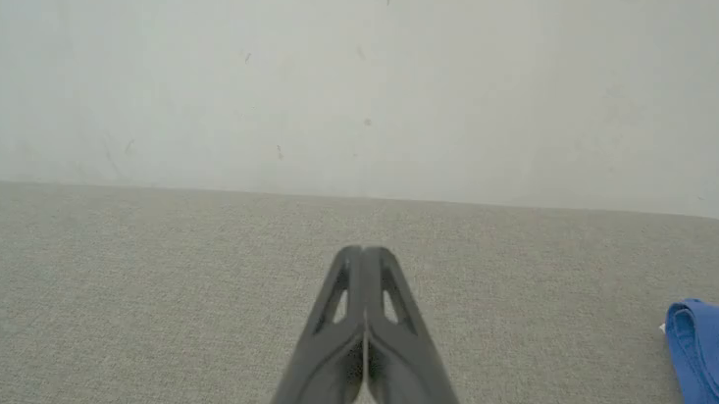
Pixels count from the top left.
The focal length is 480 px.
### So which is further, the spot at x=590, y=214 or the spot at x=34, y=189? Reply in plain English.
Comparing how far the spot at x=590, y=214 and the spot at x=34, y=189 are from the camera, the farther is the spot at x=34, y=189.

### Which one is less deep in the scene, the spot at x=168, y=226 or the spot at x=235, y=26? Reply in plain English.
Of the two, the spot at x=168, y=226 and the spot at x=235, y=26, the one nearest the camera is the spot at x=168, y=226.

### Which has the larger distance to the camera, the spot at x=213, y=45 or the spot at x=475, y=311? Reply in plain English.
Of the two, the spot at x=213, y=45 and the spot at x=475, y=311, the farther is the spot at x=213, y=45.

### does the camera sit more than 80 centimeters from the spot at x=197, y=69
no

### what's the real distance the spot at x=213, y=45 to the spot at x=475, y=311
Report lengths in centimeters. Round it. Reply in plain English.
The Euclidean distance from the spot at x=213, y=45 to the spot at x=475, y=311 measures 47 centimeters.

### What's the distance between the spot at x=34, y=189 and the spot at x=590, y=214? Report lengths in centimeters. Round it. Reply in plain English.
Going straight from the spot at x=34, y=189 to the spot at x=590, y=214 covers 60 centimeters.

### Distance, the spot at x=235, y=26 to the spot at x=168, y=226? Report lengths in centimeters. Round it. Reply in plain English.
The distance from the spot at x=235, y=26 to the spot at x=168, y=226 is 27 centimeters.

